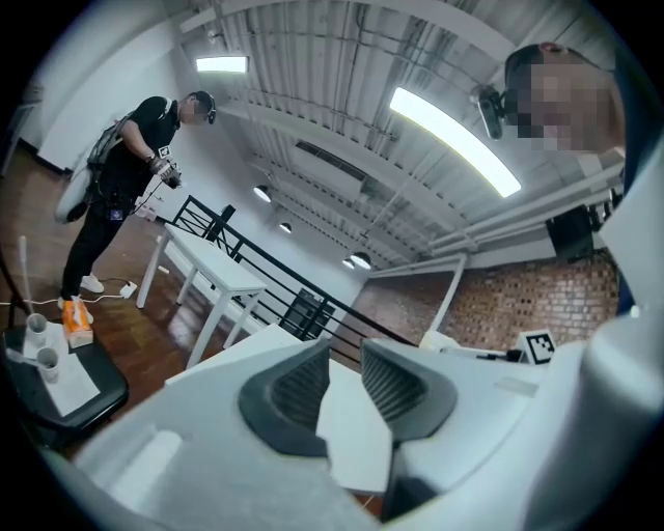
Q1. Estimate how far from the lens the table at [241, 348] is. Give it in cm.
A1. approx. 39.5 cm

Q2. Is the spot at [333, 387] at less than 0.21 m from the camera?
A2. no

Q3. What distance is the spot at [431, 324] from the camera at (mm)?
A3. approx. 2008 mm

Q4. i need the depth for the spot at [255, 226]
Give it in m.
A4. approx. 4.730 m

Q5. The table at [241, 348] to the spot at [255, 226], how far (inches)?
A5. approx. 202.5 in

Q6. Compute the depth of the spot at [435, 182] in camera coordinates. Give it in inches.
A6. approx. 67.9 in

